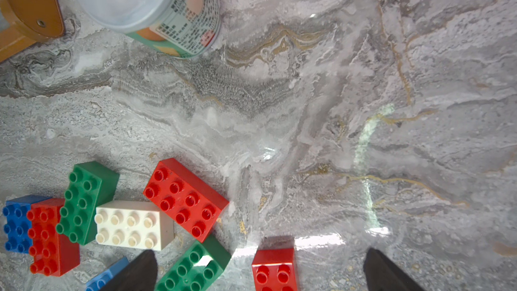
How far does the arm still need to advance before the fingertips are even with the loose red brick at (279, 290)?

1.4 inches.

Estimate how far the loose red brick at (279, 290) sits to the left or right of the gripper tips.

Right by 0.6 inches.

